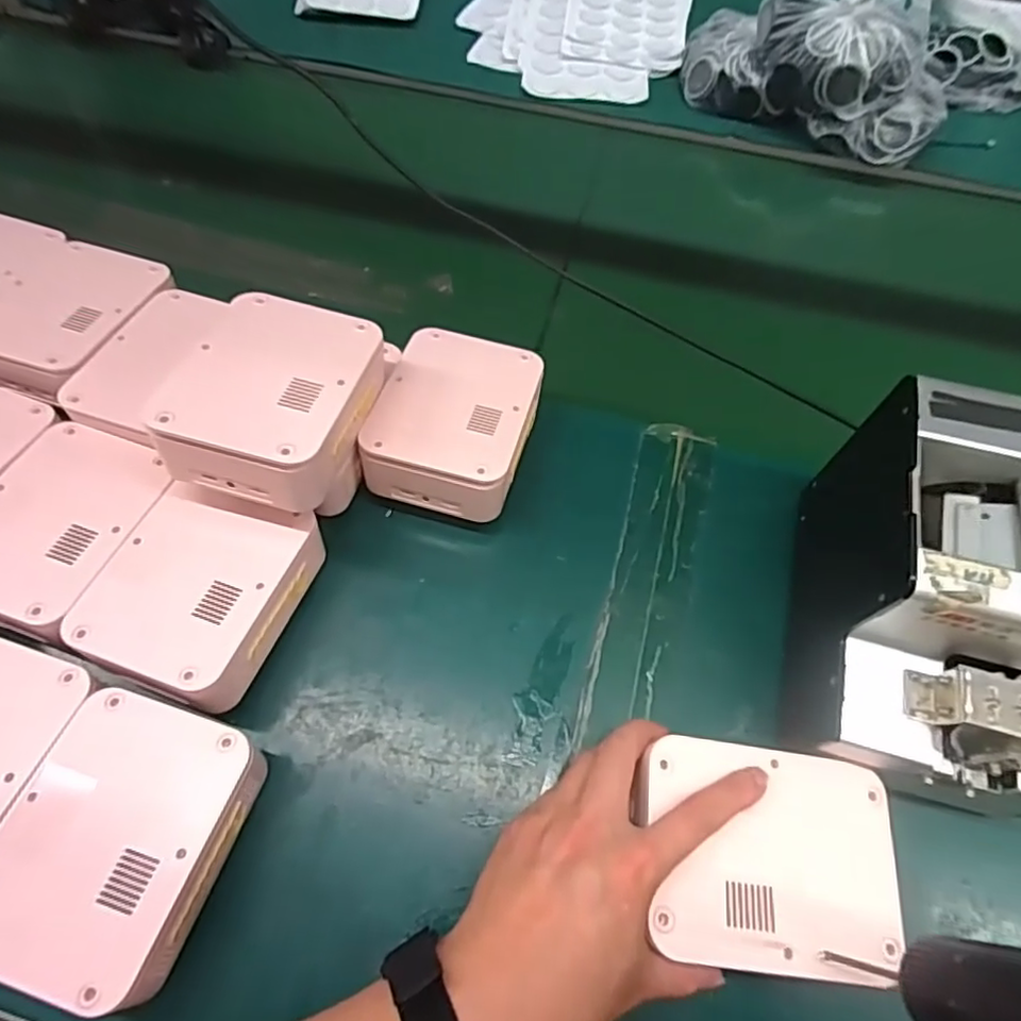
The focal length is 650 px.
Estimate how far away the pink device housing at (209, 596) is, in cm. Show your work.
Edges: (311, 514), (195, 708)
Physical size ≈ 13.7 cm
Apparent size = √((311 − 195)² + (708 − 514)²) = 226 px
Distance = focal length × physical size ÷ apparent size = 650 × 13.7 ÷ 226 = 39.4 cm
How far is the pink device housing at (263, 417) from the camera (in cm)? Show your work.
Edges: (144, 411), (356, 467)
Physical size ≈ 13.0 cm
Apparent size = √((356 − 144)² + (467 − 411)²) = 219 px
Distance = focal length × physical size ÷ apparent size = 650 × 13.0 ÷ 219 = 38.6 cm
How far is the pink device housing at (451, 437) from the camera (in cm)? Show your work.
Edges: (473, 337), (425, 509)
Physical size ≈ 12.7 cm
Apparent size = √((473 − 425)² + (509 − 337)²) = 179 px
Distance = focal length × physical size ÷ apparent size = 650 × 12.7 ÷ 179 = 46.1 cm
